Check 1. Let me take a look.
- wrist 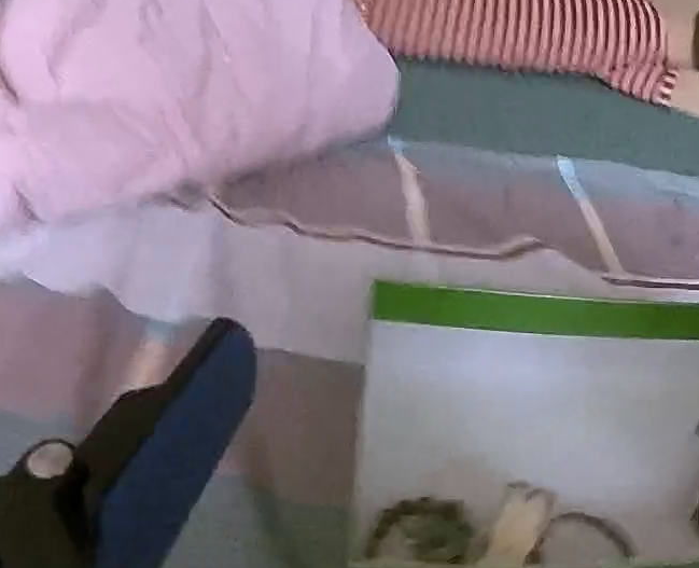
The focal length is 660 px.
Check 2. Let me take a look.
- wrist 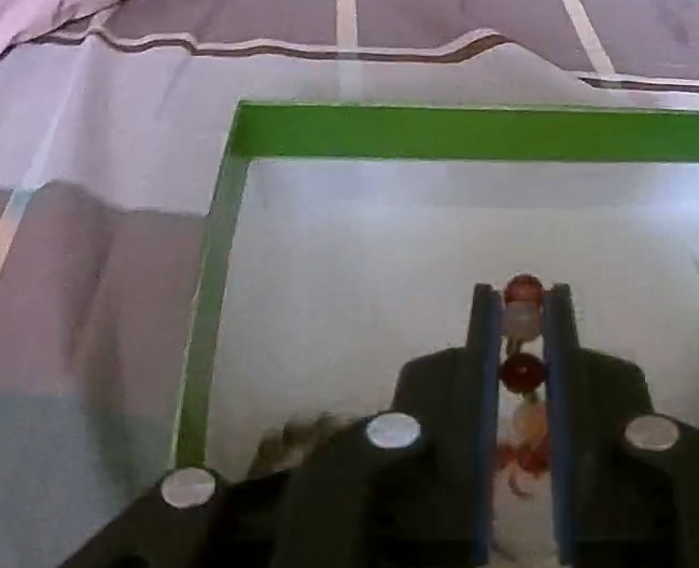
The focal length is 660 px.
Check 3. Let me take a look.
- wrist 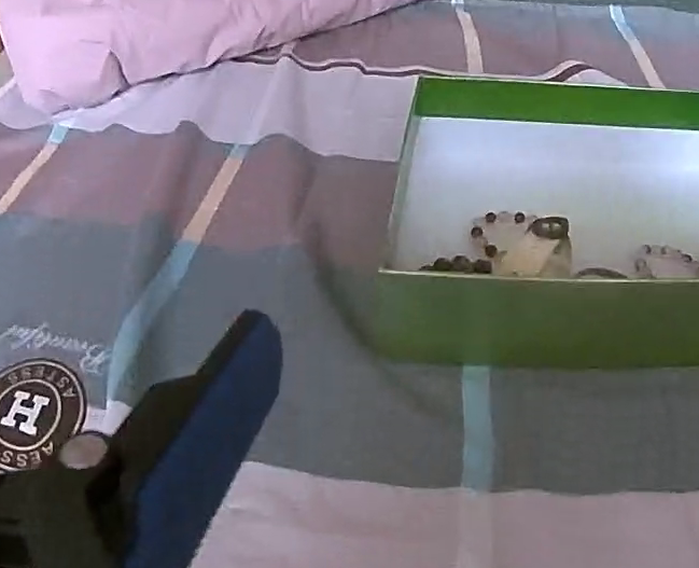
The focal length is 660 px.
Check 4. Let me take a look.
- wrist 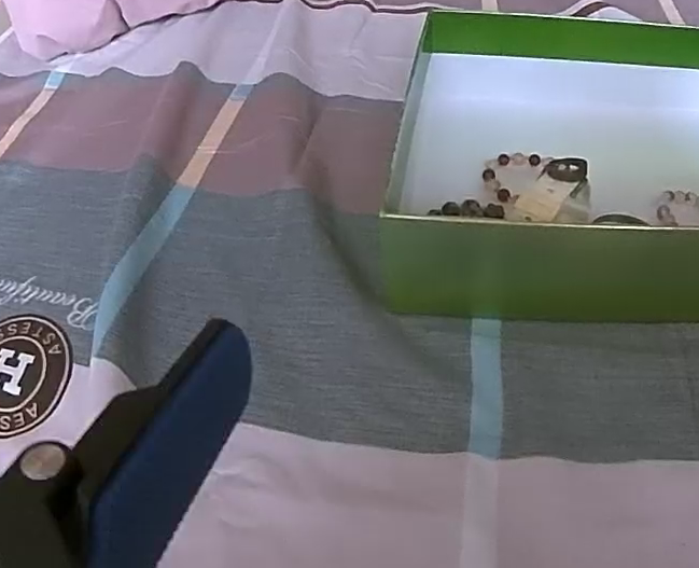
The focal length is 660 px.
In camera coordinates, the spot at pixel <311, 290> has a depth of 0.36 m.
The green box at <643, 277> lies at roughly 0.29 m from the camera.
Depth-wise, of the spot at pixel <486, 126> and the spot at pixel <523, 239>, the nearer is the spot at pixel <523, 239>.
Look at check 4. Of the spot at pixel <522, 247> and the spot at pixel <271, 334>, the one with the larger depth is the spot at pixel <271, 334>.
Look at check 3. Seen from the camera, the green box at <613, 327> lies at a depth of 0.32 m.
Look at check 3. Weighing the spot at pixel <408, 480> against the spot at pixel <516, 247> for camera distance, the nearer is the spot at pixel <408, 480>.
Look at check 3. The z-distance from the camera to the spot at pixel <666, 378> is 0.34 m.
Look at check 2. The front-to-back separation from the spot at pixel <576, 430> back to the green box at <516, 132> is 0.21 m.
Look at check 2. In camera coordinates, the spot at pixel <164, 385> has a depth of 0.29 m.
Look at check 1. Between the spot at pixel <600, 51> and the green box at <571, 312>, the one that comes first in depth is the green box at <571, 312>.
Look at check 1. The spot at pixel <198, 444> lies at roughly 0.10 m from the camera.
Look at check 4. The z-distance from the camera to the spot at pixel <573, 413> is 0.29 m.
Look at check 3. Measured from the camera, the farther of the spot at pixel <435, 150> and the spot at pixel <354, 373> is the spot at pixel <435, 150>.
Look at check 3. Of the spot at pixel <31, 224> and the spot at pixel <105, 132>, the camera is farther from the spot at pixel <105, 132>.
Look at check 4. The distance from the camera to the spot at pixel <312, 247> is 0.38 m.
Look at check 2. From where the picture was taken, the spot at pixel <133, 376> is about 0.29 m away.
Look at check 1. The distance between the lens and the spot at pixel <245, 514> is 0.36 m.
